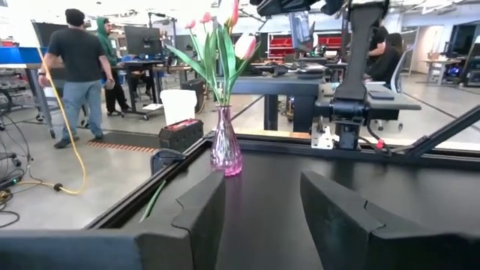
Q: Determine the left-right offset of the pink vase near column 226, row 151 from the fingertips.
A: Left by 4.4cm
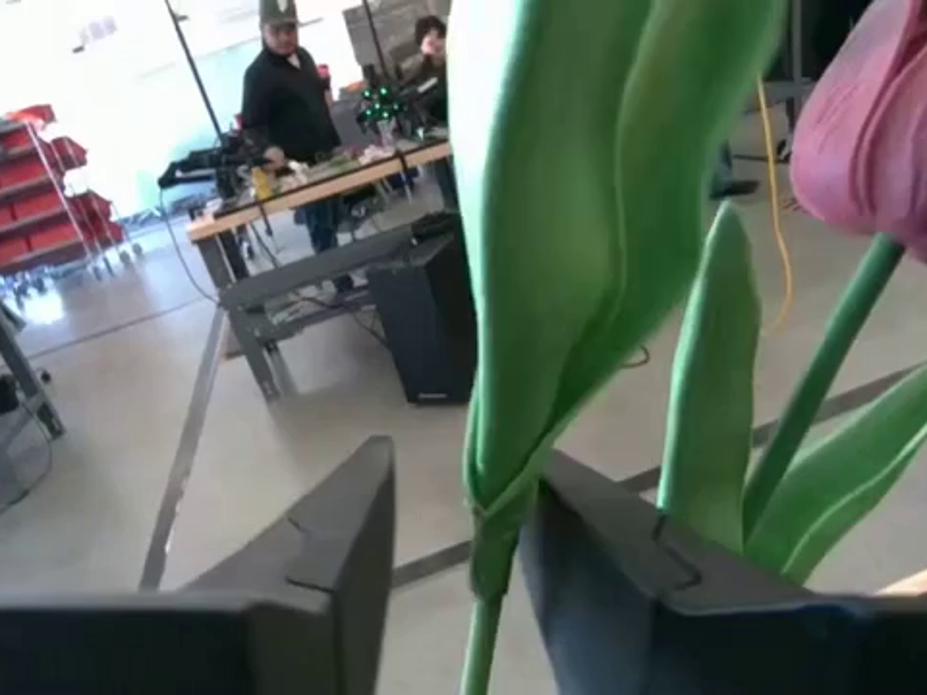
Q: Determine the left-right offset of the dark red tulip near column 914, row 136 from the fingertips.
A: Right by 5.8cm
